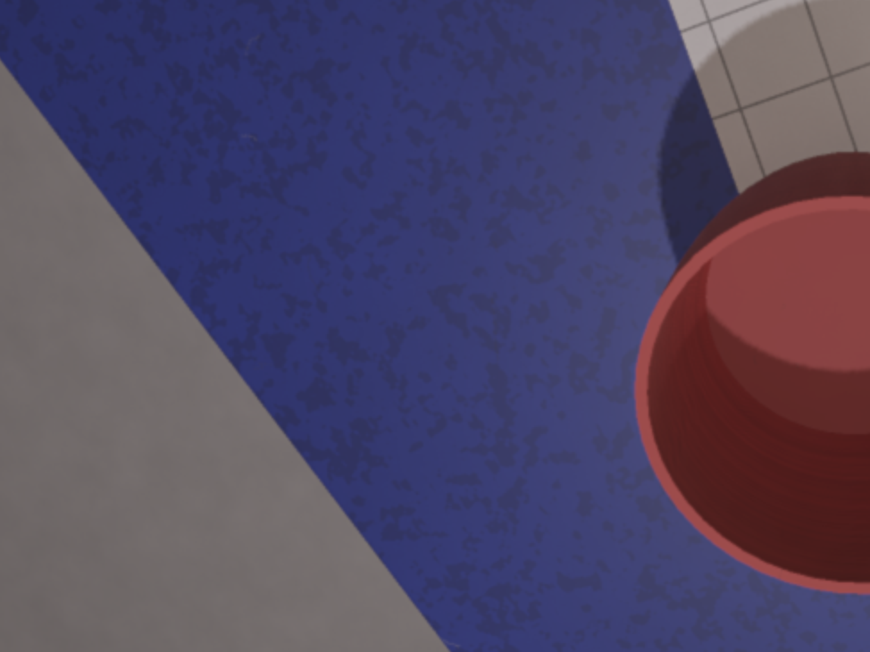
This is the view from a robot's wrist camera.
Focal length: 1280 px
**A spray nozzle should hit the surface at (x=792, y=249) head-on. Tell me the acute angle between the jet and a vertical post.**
0°.

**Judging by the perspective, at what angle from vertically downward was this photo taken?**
27°.

